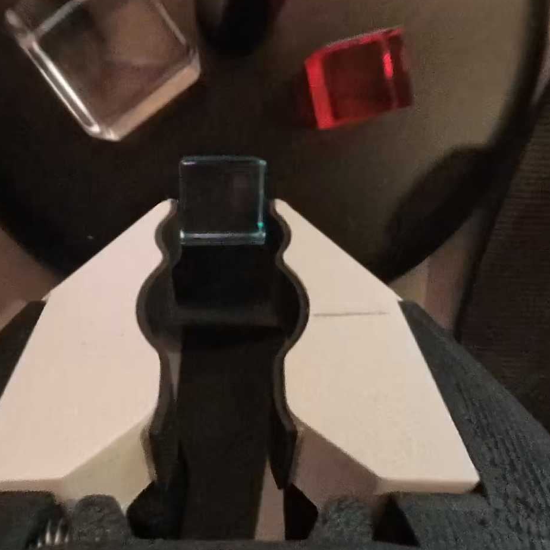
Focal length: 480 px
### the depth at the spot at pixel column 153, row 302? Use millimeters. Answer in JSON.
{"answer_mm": 98}

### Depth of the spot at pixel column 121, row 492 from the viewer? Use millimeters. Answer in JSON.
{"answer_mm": 71}

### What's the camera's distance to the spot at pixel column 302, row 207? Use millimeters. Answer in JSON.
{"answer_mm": 183}

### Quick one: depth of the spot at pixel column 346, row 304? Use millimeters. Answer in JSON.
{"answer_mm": 97}

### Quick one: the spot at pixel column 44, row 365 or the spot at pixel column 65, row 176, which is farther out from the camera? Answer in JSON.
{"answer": "spot at pixel column 65, row 176"}

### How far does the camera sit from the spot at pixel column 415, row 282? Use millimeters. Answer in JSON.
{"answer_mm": 231}

